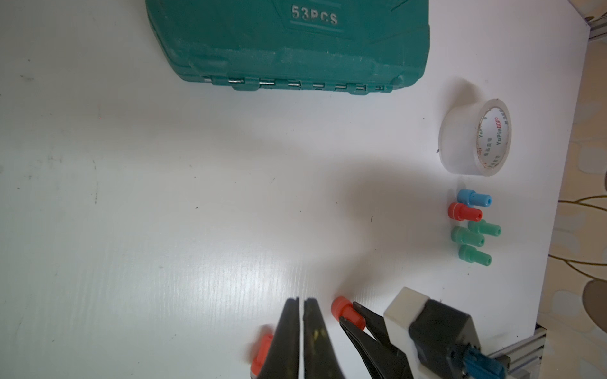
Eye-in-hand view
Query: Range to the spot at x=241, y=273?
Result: 8.5 inches
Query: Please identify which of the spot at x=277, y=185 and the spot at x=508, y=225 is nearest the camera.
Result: the spot at x=277, y=185
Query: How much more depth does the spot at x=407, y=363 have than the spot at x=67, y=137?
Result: 1.5 inches
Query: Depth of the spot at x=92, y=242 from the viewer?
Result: 6.4 inches
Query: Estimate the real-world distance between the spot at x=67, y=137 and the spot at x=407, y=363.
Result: 12.4 inches
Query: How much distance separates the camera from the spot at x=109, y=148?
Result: 6.4 inches
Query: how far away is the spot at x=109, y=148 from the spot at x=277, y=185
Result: 5.4 inches
